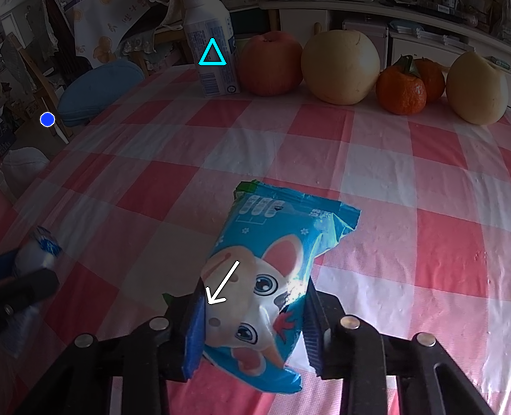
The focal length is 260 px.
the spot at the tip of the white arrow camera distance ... 4 in.
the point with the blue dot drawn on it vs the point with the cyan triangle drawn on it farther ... The point with the blue dot drawn on it.
